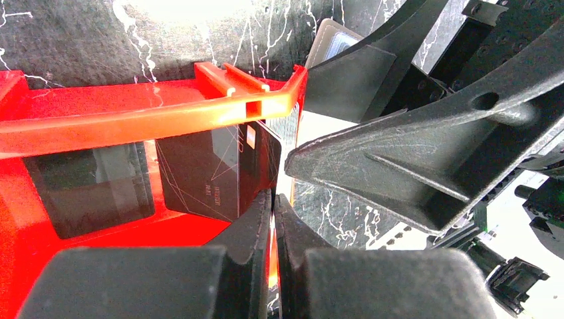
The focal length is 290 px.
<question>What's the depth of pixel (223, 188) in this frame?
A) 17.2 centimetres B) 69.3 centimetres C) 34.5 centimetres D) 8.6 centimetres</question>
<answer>A</answer>
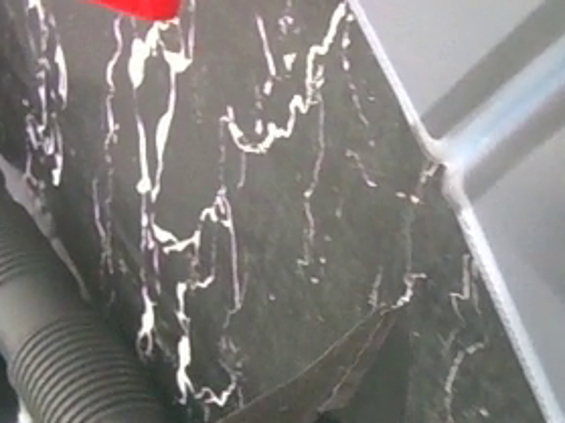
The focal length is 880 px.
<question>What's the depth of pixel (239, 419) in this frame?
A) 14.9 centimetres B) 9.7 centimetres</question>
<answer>B</answer>
